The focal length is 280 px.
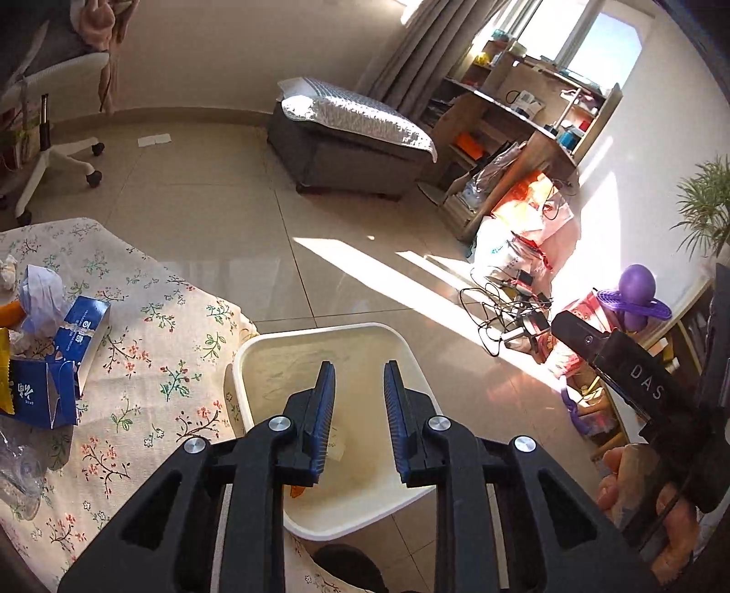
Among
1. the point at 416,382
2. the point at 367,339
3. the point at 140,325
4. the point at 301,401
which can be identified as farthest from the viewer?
the point at 367,339

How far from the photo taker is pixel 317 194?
104.9 centimetres

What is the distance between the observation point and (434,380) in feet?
2.300

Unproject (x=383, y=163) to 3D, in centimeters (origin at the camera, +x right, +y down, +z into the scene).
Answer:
(9.8, -55.9, 104.1)

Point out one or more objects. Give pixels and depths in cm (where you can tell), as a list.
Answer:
- table [150, 365]: 20.8 cm
- opened blue carton [84, 337]

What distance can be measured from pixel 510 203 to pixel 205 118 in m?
1.651

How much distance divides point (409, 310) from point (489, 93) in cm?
162.8

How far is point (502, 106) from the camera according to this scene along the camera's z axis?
3.125 feet

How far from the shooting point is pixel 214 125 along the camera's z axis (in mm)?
1171

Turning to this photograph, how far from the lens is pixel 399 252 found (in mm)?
1011

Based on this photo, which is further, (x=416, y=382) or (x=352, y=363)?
(x=352, y=363)

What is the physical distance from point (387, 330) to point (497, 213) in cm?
106.8

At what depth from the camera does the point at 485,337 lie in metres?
0.908

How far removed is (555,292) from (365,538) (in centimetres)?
130.9

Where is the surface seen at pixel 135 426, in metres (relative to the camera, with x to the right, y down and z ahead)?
(-0.193, 0.108, 0.167)

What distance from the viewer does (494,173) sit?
1.066 m

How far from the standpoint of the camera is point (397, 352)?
1.221 ft
